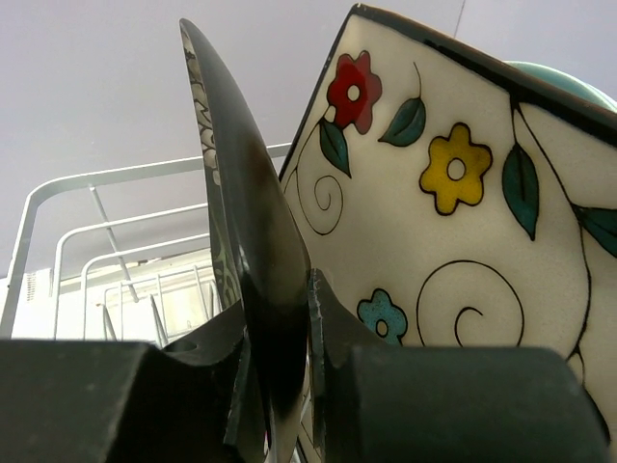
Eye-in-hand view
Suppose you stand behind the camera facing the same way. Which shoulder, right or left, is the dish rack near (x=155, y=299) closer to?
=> left
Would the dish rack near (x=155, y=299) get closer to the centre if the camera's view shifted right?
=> no
